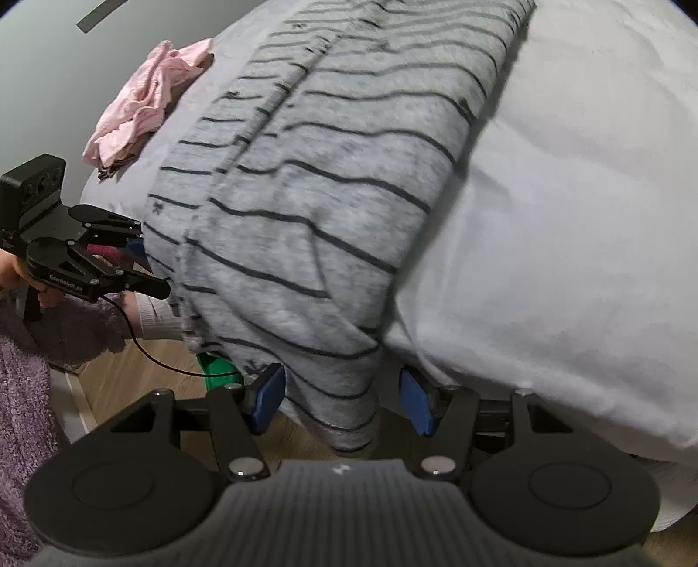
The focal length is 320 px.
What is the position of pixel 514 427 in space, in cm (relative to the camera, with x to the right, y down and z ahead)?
(4.0, 3.2, 6.6)

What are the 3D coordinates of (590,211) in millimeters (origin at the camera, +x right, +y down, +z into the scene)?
(95, -31, 97)

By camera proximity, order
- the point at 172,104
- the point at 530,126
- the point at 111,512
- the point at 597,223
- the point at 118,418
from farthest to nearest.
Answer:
the point at 172,104 > the point at 530,126 > the point at 597,223 > the point at 118,418 > the point at 111,512

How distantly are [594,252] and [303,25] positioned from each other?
0.366m

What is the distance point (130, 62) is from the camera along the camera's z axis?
1.066 metres

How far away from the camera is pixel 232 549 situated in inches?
1.36

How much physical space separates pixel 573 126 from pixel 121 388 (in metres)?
1.564

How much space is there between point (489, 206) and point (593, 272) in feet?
0.162

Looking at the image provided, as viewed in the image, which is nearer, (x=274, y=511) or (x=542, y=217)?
(x=274, y=511)

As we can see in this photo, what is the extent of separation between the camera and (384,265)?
13.1 cm

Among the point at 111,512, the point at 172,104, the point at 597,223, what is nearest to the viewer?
the point at 111,512

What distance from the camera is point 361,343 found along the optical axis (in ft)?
0.434

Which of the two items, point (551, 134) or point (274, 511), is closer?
point (274, 511)

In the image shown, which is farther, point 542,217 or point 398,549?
point 542,217

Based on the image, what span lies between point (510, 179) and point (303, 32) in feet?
0.987

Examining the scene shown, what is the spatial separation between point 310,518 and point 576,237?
0.120 meters

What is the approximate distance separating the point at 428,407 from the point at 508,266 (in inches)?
2.30

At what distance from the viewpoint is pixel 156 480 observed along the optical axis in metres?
0.046

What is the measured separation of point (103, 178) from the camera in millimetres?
498

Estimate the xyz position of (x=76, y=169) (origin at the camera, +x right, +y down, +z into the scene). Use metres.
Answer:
(-1.324, -0.610, 1.113)

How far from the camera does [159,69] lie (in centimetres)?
39.3

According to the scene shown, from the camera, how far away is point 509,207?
0.113 meters

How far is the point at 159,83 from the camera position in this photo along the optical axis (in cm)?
39.0
